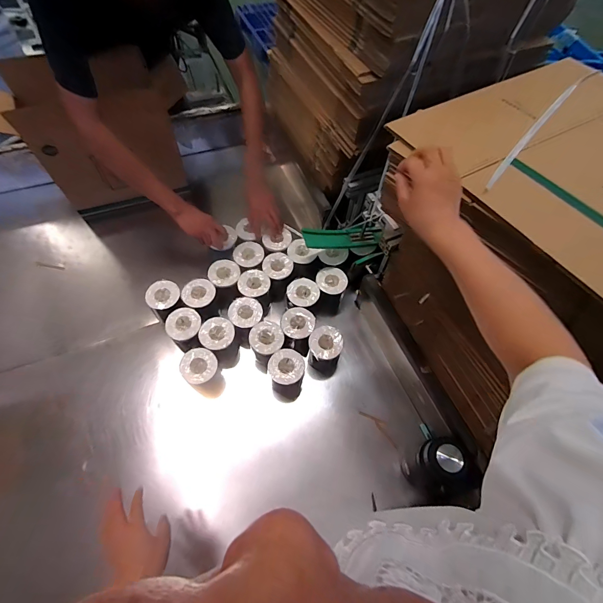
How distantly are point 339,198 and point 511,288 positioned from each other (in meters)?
0.666

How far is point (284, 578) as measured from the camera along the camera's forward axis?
0.260 feet

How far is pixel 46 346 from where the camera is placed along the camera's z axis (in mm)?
994

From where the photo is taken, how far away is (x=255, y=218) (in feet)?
3.454

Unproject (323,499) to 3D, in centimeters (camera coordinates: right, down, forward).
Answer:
(5.2, 46.9, 81.2)

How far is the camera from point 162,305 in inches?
36.90

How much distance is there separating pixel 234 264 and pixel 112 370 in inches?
18.11

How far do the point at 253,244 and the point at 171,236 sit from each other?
1.256ft

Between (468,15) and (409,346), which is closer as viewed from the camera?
(468,15)

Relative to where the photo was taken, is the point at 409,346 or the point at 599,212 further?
the point at 409,346

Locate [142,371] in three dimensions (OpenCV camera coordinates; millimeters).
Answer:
(-452, 199, 970)

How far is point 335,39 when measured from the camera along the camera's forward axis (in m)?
0.795

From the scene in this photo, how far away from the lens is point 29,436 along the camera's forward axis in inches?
35.07

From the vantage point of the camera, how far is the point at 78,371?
3.199 ft

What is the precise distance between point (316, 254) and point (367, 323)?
265mm

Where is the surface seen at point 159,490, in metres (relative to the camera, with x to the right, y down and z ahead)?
(-0.356, 0.474, 0.855)

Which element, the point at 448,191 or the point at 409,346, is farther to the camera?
the point at 409,346

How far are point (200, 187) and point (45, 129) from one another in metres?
0.617

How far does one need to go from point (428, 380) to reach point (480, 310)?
49.0 cm

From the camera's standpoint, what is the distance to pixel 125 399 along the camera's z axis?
93.9 cm

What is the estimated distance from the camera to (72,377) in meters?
0.969

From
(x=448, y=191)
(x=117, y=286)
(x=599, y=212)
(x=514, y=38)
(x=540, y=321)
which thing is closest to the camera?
(x=540, y=321)

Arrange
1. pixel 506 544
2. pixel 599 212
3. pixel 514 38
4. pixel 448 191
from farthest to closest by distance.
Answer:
pixel 514 38 → pixel 599 212 → pixel 448 191 → pixel 506 544
